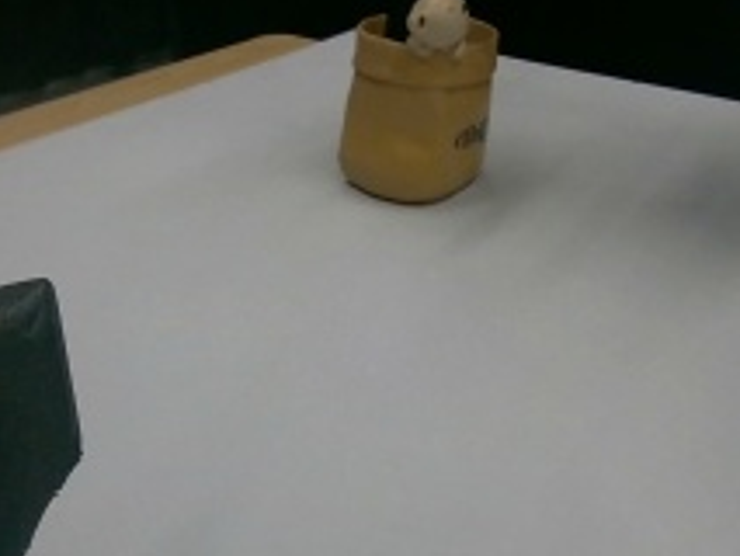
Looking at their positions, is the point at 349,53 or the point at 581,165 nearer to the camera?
the point at 581,165

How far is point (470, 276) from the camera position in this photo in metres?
0.337

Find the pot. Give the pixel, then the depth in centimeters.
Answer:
[415,109], 37.2 centimeters

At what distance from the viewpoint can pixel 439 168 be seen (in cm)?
38.5

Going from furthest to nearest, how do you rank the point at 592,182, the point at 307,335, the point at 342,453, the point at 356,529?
the point at 592,182, the point at 307,335, the point at 342,453, the point at 356,529

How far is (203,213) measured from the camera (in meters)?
0.382

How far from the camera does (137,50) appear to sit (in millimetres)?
2177

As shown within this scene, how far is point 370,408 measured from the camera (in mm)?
260

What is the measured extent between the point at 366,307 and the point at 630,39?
0.615 m

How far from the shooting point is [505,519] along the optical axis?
0.217m

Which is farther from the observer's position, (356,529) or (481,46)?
(481,46)

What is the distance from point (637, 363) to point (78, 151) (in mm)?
331

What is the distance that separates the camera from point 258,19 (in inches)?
53.45

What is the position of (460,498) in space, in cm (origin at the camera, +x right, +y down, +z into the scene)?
(2.7, 6.7, 22.4)

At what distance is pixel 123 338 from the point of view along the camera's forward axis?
290 millimetres

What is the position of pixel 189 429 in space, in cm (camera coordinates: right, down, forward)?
(-5.9, 5.0, 24.8)

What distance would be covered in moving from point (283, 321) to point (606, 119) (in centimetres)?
32.8

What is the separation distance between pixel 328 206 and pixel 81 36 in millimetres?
1893
